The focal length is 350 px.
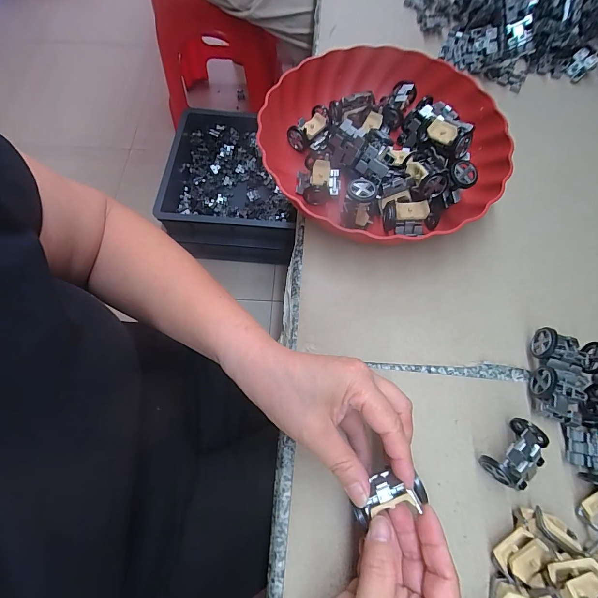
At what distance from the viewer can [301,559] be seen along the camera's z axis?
0.252 meters

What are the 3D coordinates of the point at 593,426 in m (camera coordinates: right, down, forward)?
(0.241, 0.104, 0.283)

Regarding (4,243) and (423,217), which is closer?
(4,243)

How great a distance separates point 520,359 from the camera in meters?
0.308

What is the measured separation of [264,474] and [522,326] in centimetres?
31.2

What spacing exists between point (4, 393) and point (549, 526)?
348mm

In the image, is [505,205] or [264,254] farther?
[264,254]

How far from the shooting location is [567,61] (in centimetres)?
44.6

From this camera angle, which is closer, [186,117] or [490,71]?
[490,71]

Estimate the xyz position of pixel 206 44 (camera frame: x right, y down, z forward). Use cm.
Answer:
(-38.8, -107.1, 145.5)

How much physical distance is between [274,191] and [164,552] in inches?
40.52

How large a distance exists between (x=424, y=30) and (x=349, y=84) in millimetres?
169

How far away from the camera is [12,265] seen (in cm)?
16.5

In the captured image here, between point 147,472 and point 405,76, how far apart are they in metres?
0.480

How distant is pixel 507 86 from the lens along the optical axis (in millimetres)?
440

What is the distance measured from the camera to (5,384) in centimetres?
15.4

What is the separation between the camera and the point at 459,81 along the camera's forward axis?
37.4 cm

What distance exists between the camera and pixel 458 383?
30.3 cm

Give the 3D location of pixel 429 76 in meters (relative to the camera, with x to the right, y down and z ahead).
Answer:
(0.147, -0.251, 0.390)

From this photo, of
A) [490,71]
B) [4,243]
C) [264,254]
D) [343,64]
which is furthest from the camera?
[264,254]

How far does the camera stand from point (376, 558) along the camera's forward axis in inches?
8.01

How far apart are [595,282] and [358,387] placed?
293mm

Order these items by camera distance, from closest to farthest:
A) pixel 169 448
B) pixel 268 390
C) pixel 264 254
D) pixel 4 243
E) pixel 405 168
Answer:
pixel 4 243
pixel 268 390
pixel 169 448
pixel 405 168
pixel 264 254
